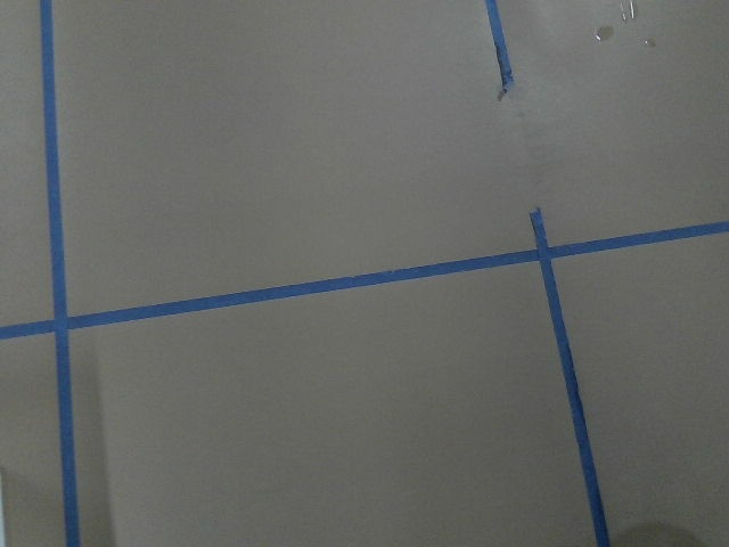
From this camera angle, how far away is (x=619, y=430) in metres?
0.435

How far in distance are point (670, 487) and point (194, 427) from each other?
0.386m

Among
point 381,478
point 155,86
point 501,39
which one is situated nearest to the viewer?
point 381,478

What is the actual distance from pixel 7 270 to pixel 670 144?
580 millimetres

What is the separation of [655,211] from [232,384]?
0.394 metres

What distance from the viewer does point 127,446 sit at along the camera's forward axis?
15.97 inches

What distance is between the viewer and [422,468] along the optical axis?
41.9 centimetres

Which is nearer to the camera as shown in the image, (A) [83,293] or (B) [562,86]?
(A) [83,293]

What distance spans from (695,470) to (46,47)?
2.148ft

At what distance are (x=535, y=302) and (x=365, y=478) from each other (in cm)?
20.1

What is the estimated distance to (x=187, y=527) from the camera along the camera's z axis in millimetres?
399

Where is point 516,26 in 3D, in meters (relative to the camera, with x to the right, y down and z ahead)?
(0.141, -0.233, 0.493)

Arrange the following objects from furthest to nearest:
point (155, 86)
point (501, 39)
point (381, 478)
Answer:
point (501, 39) → point (155, 86) → point (381, 478)

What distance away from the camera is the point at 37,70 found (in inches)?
17.77

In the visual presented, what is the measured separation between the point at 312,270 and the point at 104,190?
185mm

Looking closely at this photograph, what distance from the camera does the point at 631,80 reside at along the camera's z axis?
49.2cm

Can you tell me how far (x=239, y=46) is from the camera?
1.539ft

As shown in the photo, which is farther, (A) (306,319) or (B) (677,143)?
(B) (677,143)

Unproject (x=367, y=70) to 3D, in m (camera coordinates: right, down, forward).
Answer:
(0.002, -0.185, 0.474)

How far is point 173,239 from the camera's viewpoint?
0.436m

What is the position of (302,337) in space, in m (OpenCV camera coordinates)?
(-0.051, 0.050, 0.430)

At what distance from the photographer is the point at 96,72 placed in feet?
1.492
